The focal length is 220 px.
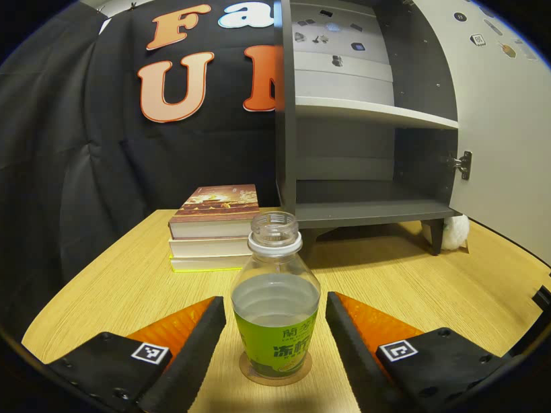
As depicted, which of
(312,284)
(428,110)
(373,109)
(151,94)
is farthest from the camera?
(151,94)

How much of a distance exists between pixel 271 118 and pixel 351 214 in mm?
512

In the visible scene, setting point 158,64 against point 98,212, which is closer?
point 158,64

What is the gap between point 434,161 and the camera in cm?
40.0

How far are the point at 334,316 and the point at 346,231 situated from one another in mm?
460

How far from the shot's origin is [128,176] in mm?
789

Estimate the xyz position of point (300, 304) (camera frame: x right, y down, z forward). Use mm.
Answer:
(15, 68, 117)

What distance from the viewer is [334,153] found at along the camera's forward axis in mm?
560

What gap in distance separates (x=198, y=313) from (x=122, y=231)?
3.027 feet

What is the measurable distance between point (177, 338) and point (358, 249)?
0.45 meters

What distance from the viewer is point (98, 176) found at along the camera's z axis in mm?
654

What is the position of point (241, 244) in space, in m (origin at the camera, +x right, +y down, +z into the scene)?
(-0.067, 0.087, 0.421)

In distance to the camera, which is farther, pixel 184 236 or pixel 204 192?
pixel 204 192

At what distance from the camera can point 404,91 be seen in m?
0.45

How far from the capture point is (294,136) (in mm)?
294

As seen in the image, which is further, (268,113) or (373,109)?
(268,113)

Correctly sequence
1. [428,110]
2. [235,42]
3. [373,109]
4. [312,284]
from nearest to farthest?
[312,284], [373,109], [428,110], [235,42]

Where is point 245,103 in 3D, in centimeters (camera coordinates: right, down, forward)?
(-10.4, -40.5, 66.4)

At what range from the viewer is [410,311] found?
259mm

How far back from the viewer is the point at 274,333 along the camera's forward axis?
4.53 inches

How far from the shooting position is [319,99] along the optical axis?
0.27m

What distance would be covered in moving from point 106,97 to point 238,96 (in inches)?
23.70

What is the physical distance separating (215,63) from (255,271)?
818 mm
